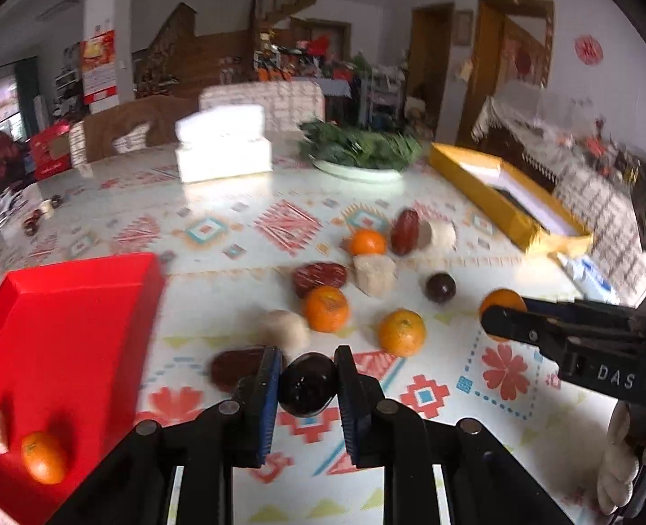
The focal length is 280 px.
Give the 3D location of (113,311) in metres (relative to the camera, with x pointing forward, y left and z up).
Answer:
(0.185, 0.180, -0.039)

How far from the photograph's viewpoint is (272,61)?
215.8cm

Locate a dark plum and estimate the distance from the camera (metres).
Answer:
(307, 386), 0.102 metres

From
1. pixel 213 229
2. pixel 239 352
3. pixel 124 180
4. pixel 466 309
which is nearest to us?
pixel 239 352

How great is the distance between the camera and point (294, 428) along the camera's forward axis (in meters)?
0.141

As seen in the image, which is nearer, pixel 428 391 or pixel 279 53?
pixel 428 391

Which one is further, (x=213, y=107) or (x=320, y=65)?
(x=320, y=65)

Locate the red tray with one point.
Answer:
(85, 321)

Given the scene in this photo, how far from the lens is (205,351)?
174 millimetres

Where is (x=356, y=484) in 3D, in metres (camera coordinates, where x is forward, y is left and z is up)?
(0.116, -0.021, -0.122)

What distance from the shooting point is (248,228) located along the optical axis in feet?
0.960

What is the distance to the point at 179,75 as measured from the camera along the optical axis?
269.9 centimetres

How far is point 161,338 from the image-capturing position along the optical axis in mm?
176

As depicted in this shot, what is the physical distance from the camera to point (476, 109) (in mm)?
2086

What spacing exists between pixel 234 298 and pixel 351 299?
0.315ft

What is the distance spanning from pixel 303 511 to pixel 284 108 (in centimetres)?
96.9

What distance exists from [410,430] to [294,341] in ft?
0.358

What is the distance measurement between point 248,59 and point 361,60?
89.76 inches

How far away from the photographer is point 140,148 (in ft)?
2.321
